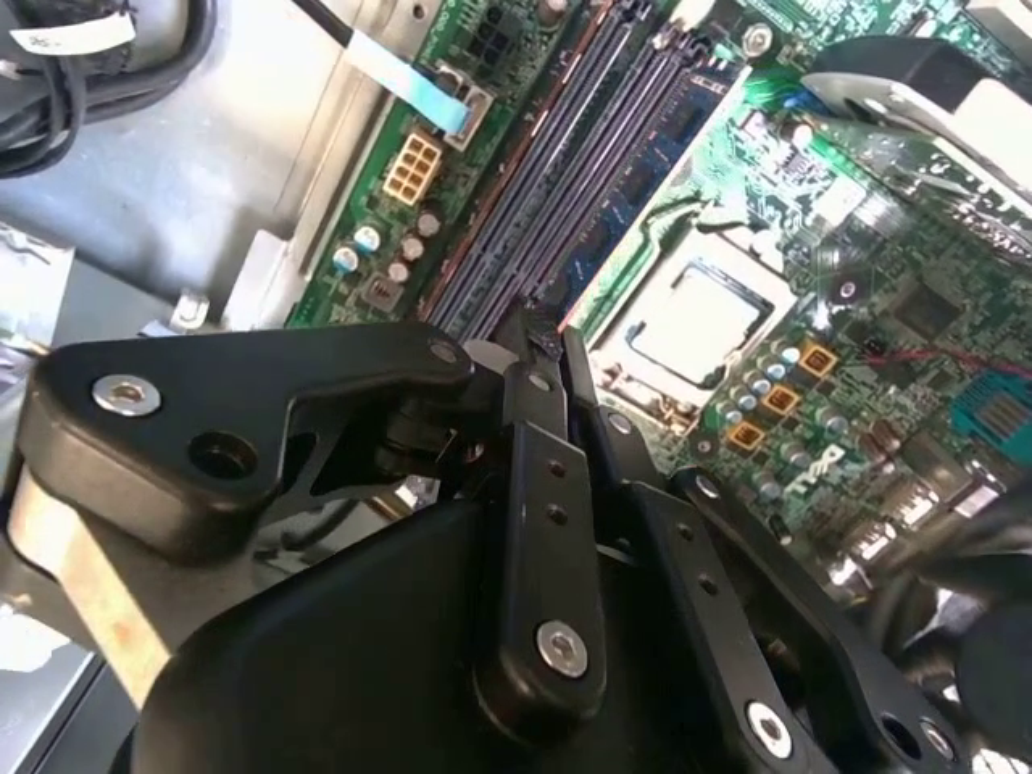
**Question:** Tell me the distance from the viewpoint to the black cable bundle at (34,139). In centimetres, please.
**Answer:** 18.2 cm

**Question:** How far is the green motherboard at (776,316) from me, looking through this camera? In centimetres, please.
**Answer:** 21.4 cm

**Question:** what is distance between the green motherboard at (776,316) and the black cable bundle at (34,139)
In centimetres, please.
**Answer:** 23.3 cm

